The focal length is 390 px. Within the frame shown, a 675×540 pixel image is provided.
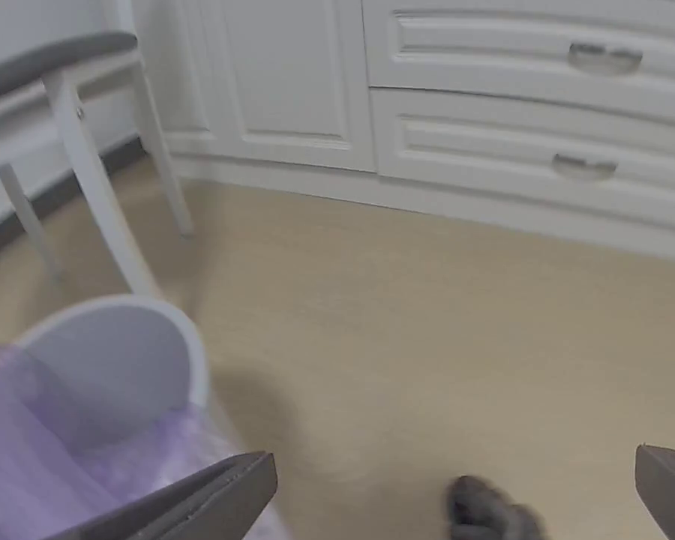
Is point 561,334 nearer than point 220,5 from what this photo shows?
Yes

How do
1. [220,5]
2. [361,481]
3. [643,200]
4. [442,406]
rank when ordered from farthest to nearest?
[220,5]
[643,200]
[442,406]
[361,481]

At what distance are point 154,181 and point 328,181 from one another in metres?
0.618

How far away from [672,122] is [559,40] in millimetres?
218

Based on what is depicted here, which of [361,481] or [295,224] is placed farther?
[295,224]

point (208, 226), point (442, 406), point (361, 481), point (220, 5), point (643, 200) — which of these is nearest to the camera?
point (361, 481)

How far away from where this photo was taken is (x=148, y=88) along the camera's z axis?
0.683 metres

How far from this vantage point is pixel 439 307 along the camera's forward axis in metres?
0.582

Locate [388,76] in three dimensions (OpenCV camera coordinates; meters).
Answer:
(0.077, -0.338, 0.637)

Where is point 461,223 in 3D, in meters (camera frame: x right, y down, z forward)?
(0.246, -0.093, 0.747)

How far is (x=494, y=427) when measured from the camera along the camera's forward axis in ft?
1.353

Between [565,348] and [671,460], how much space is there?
483mm

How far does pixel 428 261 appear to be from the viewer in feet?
2.209

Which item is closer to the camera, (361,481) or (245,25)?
(361,481)

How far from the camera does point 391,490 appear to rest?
0.385 meters

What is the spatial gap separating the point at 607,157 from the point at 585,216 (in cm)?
12.9

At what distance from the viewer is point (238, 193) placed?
100.9 centimetres

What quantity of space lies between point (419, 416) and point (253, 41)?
75.5 centimetres

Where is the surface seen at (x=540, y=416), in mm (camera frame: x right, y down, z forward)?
(235, 181, 405)

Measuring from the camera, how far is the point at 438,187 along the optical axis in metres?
0.742

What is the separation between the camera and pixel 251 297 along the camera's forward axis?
682 mm

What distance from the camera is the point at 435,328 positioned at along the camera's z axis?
0.551 meters

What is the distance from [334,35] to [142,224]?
0.648 meters
